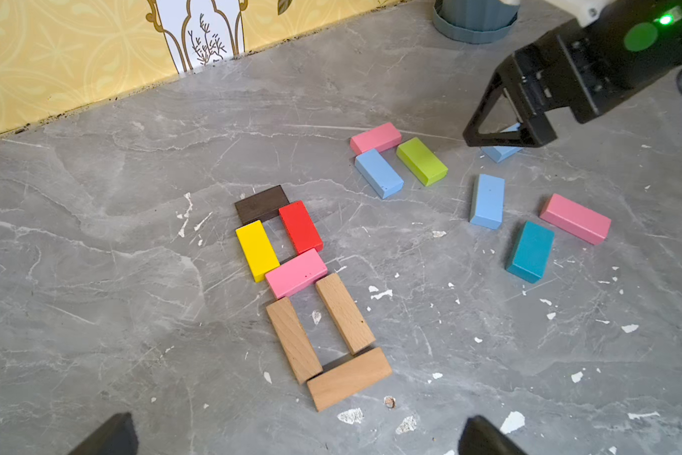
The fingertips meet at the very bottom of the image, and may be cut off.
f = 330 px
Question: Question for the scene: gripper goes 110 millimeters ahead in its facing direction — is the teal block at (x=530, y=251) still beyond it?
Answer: Yes.

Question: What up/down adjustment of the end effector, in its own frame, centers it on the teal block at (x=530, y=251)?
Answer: Go 75 millimeters down.

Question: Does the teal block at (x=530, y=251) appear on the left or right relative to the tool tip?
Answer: Right, no doubt.

